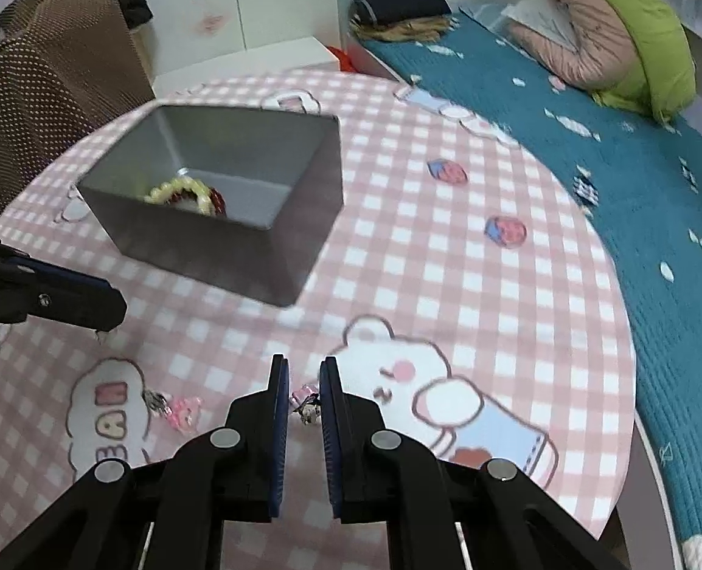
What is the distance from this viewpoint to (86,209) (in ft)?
0.859

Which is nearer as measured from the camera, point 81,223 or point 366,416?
point 366,416

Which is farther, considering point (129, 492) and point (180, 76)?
point (180, 76)

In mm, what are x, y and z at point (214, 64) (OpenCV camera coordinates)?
(-465, -794, 1110)

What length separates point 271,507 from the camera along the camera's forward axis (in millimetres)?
67

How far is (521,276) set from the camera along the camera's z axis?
0.717 ft

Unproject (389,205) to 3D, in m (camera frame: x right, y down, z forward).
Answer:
(0.027, -0.054, 0.252)

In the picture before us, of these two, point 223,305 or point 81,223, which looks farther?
point 81,223

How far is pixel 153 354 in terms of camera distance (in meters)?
0.192

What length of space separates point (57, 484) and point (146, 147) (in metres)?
0.236

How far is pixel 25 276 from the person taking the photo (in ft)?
0.286

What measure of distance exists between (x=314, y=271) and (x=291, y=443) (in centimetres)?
10.1

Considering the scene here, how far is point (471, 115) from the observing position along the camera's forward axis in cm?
31.7

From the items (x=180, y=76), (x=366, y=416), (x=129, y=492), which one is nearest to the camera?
(x=129, y=492)

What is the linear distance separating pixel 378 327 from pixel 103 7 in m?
0.994

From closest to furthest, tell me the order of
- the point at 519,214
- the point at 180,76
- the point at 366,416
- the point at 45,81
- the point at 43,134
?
the point at 366,416, the point at 519,214, the point at 45,81, the point at 43,134, the point at 180,76

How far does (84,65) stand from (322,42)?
983 mm

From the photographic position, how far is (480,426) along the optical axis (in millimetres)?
170

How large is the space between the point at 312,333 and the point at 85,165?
306mm

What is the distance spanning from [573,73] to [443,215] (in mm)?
1122

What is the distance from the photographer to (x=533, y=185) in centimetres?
26.5

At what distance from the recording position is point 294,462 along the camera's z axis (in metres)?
0.162

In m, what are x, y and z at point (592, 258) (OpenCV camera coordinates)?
(0.172, -0.017, 0.225)
